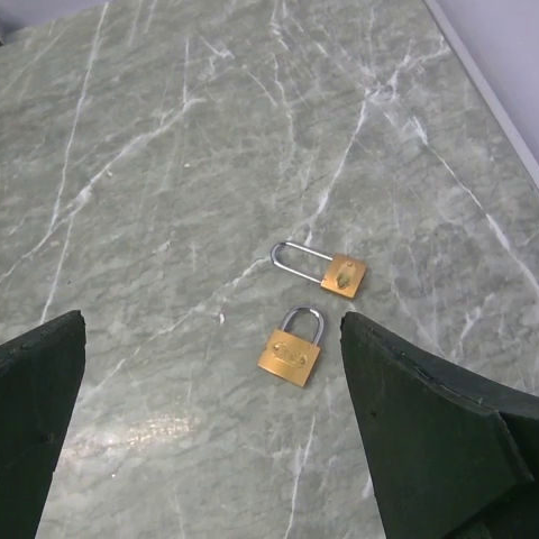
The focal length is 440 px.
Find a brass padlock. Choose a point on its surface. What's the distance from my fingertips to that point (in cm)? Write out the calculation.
Where the fingertips would meet: pixel (212, 322), depth ≈ 14.9 cm
Brass padlock: pixel (289, 356), depth ≈ 31.7 cm
Forward = object depth - fingertip depth = 31.7 - 14.9 = 16.8 cm
Right of the fingertips ≈ 4.9 cm
Down from the fingertips ≈ 4.6 cm
Distance = √(forward² + right² + down²) = √(16.8² + 4.9² + 4.6²) = 18.1 cm
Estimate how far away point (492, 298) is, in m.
0.317
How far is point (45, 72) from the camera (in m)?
0.501
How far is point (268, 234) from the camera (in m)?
0.369
